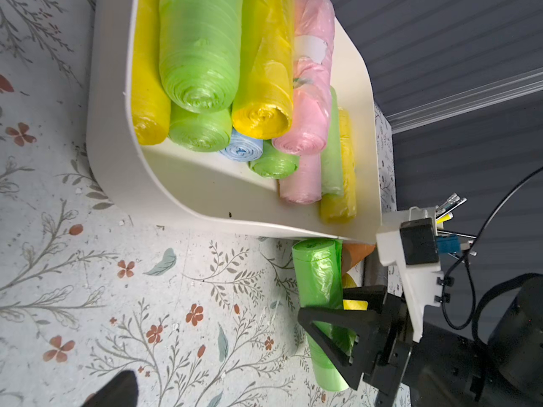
is the paler green roll at x=316, y=253 right of my fingertips?
=> yes
Which vertical direction in the image is the pink roll at x=299, y=188 from the paler green roll at x=316, y=253? Answer up or down.
=> up
which way sideways does the pink roll at x=299, y=188 need to go in the picture to line up with the gripper?
=> left
